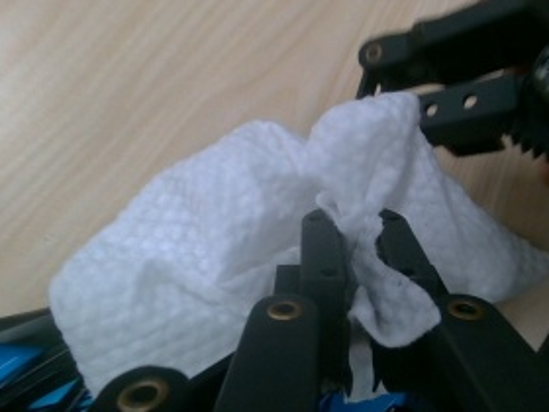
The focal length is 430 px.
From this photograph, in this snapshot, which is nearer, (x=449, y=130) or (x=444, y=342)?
(x=444, y=342)

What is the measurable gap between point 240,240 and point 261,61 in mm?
123

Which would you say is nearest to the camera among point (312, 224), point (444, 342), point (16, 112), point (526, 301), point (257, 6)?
point (444, 342)

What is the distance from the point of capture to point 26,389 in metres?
0.104

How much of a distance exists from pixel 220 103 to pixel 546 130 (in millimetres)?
126

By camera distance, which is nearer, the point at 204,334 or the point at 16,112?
the point at 204,334

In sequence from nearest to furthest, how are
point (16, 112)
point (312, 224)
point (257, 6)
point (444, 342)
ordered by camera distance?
point (444, 342) < point (312, 224) < point (16, 112) < point (257, 6)

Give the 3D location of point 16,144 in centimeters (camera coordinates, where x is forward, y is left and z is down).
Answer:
(16.9, 9.7, -2.3)

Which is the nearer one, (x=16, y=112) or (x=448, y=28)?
(x=448, y=28)

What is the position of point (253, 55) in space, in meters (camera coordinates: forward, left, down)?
(0.199, 0.009, -0.069)

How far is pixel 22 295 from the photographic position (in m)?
0.142

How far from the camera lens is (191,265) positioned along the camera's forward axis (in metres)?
0.100

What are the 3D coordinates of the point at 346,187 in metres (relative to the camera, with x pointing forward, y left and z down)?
(0.098, -0.017, -0.004)

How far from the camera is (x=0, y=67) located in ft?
0.613

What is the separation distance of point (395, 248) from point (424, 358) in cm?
2.2

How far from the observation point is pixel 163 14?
0.208 m

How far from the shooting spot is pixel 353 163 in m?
0.097

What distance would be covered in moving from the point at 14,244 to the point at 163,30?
0.114m

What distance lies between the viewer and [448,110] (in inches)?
4.25

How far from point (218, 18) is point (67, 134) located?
9.0 centimetres

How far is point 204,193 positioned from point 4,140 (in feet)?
0.349

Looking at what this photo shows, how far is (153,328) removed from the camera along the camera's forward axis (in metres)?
0.094

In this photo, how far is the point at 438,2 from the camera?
8.98 inches
